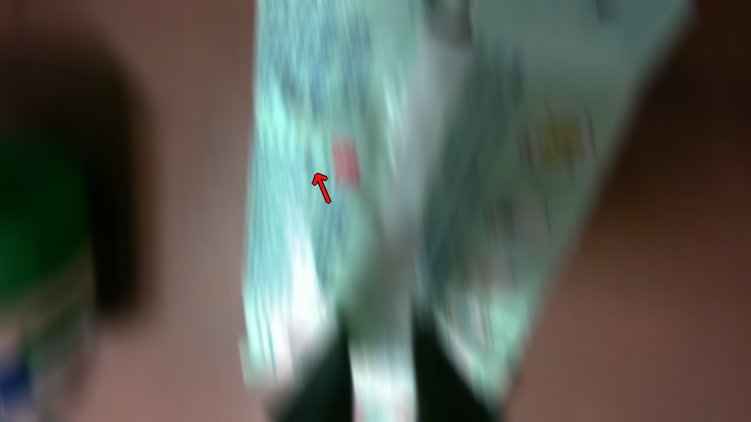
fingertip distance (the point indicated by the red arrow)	1.8 inches
